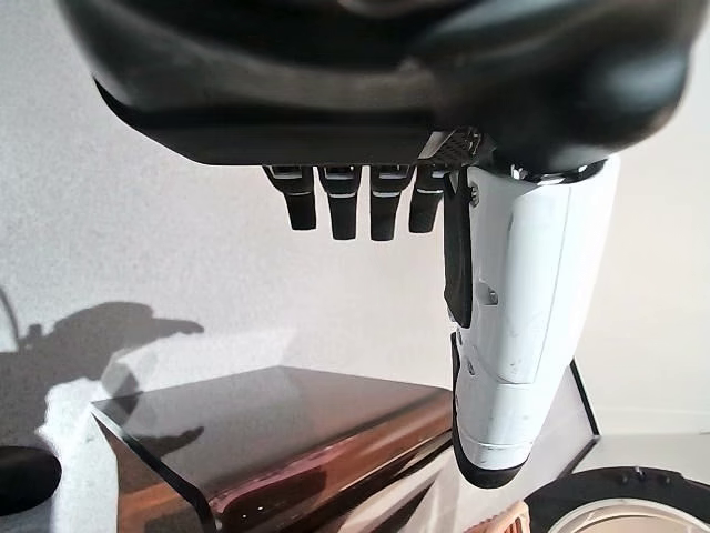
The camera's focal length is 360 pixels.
[request] What's the straight distance from pixel [332, 280] over to pixel [72, 354] (millimeters)?
[reply] Pixel [332, 280] and pixel [72, 354] are 430 millimeters apart.
[request] What's the straight distance from pixel [334, 251] over to pixel [313, 349] (millimeters)?
[reply] Pixel [334, 251] and pixel [313, 349] are 214 millimeters apart.
[request] What's the straight distance from pixel [331, 362] over to pixel [44, 358] (millimeters)?
[reply] Pixel [331, 362] and pixel [44, 358] are 421 millimeters apart.
[request] Say which is nearer to the lens: pixel [332, 280] or pixel [652, 204].
[reply] Of pixel [652, 204] and pixel [332, 280], the one nearer the lens is pixel [332, 280].
[request] Is pixel [72, 354] nearer the camera than pixel [334, 251], or is it the reverse?
[reply] Of pixel [334, 251] and pixel [72, 354], the one nearer the lens is pixel [72, 354].
[request] How far off is pixel [44, 358] from whoever took this picture (millimeters)?
[reply] From the lens, pixel [44, 358] is about 415 millimeters away.
[request] What's the z-distance of pixel [331, 362] from the camera (millimeters)?
[reply] Judging by eye, pixel [331, 362] is 690 millimeters from the camera.
[request] Say the depth of pixel [313, 349]. In millimeters, please.
[reply] Along the camera's viewing axis, pixel [313, 349] is 670 millimeters out.
